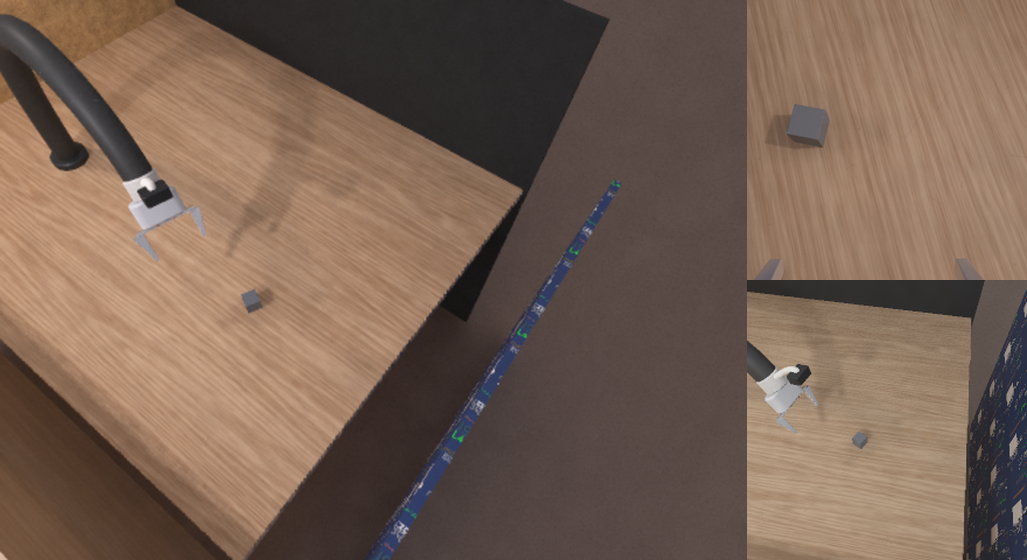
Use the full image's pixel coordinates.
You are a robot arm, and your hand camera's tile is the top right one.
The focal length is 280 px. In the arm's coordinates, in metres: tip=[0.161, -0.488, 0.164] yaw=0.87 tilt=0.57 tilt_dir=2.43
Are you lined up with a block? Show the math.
Block: pixel (808, 125)
Going straight down, the gripper lands at: (868, 243)
Error right in the picture: about -0.062 m
Error up in the picture: about 0.119 m
Picture right, in the arm's axes = (cos(yaw), sin(yaw)) = (cos(0.87), sin(0.87)) = (0.645, 0.764)
Picture up, in the arm's axes = (-sin(yaw), cos(yaw)) = (-0.764, 0.645)
Move = error right * picture right + error up * picture up = -0.062 * (0.645, 0.764) + 0.119 * (-0.764, 0.645) = (-0.131, 0.029) m
New position = tip + move = (0.161, -0.488) + (-0.131, 0.029) = (0.030, -0.459) m
Length of the move = sqrt((-0.131)^2 + 0.029^2) = 0.134 m
Lined up (within 0.02 m)? 0.134 >= 0.02, so no
